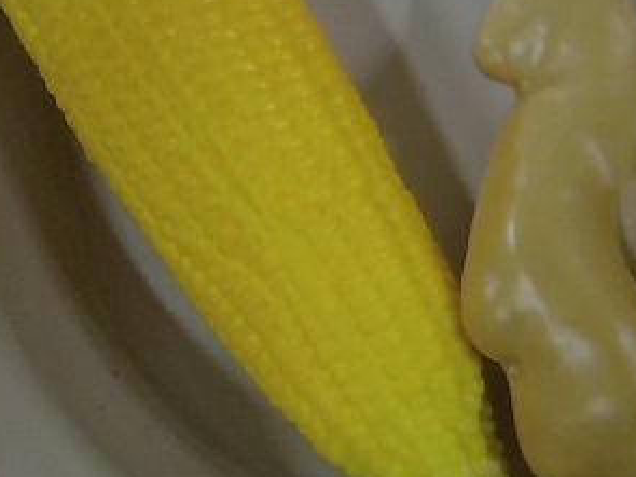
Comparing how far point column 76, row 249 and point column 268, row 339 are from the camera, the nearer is point column 268, row 339.
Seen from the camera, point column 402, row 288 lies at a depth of 7 in.
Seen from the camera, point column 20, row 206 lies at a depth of 8 in.
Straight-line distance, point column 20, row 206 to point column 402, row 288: 3 in.
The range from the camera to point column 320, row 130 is 7 in.
